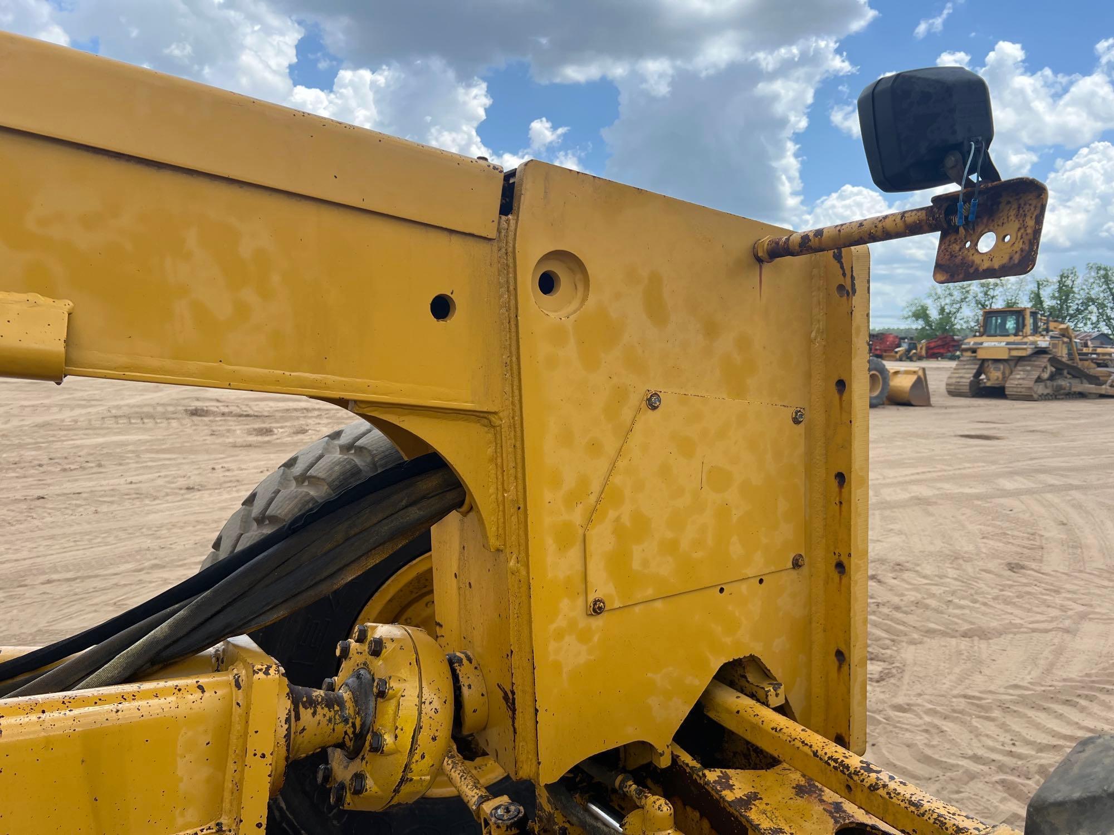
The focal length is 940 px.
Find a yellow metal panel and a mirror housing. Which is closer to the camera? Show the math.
Yellow metal panel: pixel (580, 428), depth ≈ 139.9 cm
Mirror housing: pixel (926, 128), depth ≈ 123.7 cm
Comparison: 123.7 < 139.9
Closer to the camera: mirror housing
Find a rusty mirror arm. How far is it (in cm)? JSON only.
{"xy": [957, 244], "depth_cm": 136.4}
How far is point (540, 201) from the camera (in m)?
1.339
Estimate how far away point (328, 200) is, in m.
1.196
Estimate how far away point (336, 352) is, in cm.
122.1
